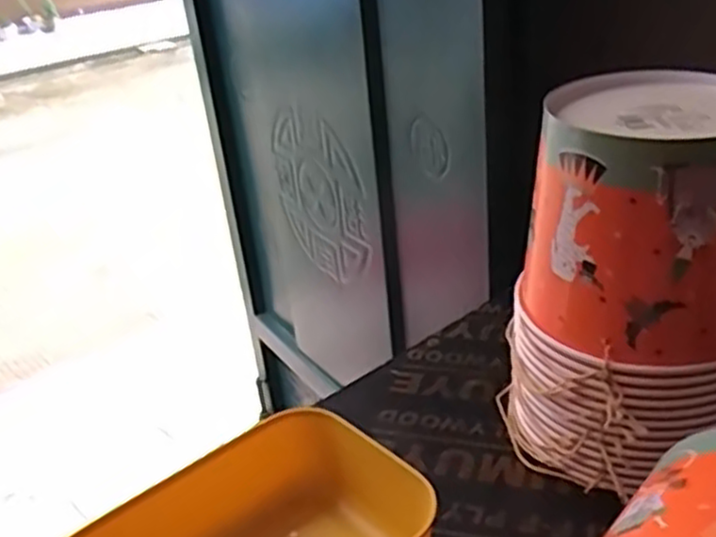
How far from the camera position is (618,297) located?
1.398ft

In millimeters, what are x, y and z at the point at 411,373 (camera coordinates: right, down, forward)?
(43, 85, 615)

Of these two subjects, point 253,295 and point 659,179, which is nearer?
point 659,179

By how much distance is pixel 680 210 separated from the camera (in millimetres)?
397

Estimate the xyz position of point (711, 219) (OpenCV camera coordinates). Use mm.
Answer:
(190, -26, 399)

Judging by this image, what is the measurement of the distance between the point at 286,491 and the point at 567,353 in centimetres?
19.6

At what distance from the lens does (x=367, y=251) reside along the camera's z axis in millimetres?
973

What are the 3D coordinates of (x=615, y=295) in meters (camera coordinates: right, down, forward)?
(0.147, 0.015, 0.427)

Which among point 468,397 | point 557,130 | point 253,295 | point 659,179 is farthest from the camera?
point 253,295

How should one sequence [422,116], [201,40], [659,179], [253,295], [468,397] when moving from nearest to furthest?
[659,179] < [468,397] < [422,116] < [201,40] < [253,295]

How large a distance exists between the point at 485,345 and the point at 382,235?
0.329 metres

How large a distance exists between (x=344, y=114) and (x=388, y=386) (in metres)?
0.416

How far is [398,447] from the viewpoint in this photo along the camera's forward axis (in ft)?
1.759

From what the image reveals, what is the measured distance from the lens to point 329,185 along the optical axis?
39.70 inches

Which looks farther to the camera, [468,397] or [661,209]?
[468,397]

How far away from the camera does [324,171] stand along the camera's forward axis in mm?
1010

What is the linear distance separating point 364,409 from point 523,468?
134 millimetres

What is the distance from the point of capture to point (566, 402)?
46.9 cm

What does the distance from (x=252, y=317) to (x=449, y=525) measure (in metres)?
1.027

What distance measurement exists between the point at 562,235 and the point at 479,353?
0.704ft

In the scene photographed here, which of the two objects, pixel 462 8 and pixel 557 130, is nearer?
pixel 557 130

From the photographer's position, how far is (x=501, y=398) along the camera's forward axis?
57.1 cm

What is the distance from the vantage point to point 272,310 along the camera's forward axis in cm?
142.2
